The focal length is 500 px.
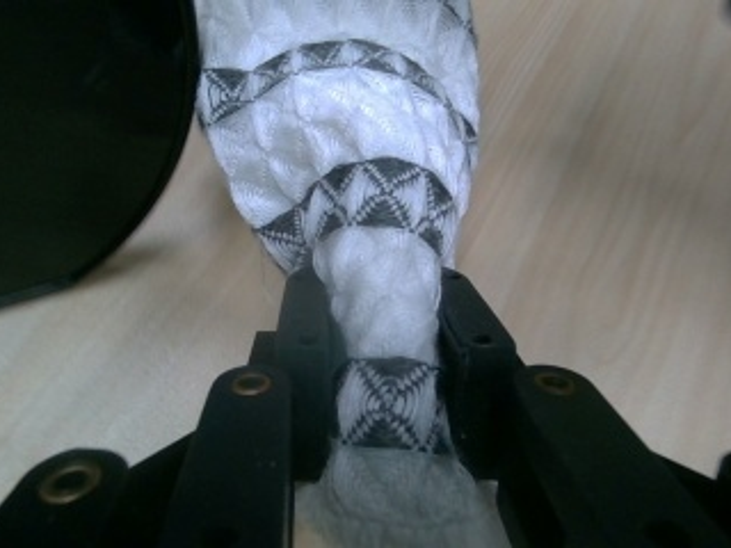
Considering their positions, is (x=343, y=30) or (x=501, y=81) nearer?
(x=343, y=30)

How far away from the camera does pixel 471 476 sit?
0.262 ft

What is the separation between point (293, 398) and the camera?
0.229 ft

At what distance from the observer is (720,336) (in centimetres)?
19.0

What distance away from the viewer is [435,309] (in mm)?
87

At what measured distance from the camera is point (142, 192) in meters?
0.124

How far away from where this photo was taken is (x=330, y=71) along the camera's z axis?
0.292ft

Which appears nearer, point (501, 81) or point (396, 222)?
point (396, 222)

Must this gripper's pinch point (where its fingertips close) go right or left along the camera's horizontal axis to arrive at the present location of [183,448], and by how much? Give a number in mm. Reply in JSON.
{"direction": "left", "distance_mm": 25}

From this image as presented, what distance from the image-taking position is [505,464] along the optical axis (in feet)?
0.252

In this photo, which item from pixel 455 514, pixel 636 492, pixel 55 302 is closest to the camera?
pixel 636 492

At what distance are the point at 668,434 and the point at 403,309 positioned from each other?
13.5 centimetres

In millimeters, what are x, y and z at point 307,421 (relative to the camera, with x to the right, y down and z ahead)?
(-9, 23, 76)

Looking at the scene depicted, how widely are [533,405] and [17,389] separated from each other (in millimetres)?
135

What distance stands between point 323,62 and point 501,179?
0.125 metres

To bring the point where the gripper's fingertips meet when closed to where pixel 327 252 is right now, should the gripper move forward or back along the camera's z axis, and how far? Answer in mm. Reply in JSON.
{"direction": "back", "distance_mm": 25}

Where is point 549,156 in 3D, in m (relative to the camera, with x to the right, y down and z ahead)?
(0.075, -0.048, 0.209)

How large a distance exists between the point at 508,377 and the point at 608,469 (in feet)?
0.069

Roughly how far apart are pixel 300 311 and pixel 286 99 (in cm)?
3.9

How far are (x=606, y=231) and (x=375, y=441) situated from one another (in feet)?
0.519

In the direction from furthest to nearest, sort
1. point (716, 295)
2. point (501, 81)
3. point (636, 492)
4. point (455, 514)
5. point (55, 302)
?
1. point (501, 81)
2. point (716, 295)
3. point (55, 302)
4. point (455, 514)
5. point (636, 492)

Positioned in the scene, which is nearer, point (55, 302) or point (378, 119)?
point (378, 119)

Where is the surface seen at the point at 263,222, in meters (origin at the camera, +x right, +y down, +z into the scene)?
(-0.021, -0.010, 0.098)

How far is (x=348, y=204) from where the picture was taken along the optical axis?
0.088 metres

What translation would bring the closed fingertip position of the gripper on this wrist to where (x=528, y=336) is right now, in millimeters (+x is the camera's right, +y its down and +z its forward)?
(55, 14, 59)

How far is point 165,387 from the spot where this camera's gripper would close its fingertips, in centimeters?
6.8

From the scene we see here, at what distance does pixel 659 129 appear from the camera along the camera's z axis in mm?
230
